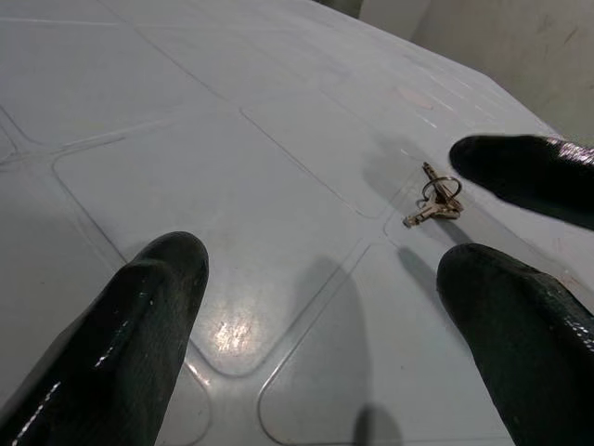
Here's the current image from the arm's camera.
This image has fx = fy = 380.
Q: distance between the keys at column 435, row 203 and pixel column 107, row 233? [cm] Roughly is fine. 18 centimeters.
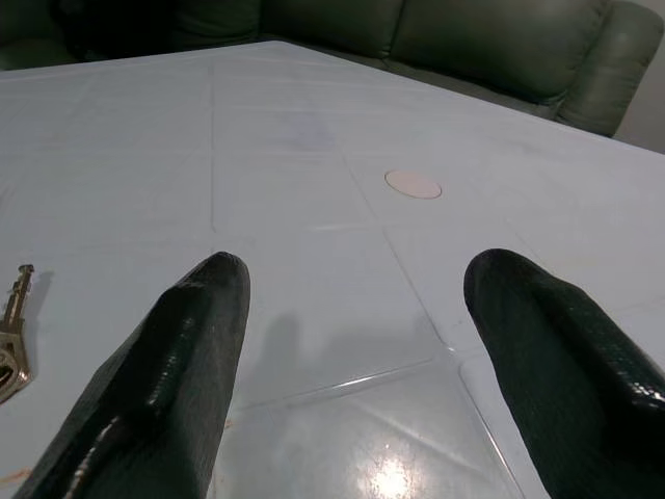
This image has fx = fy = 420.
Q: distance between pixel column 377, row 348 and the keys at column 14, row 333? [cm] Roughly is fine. 15 centimeters.
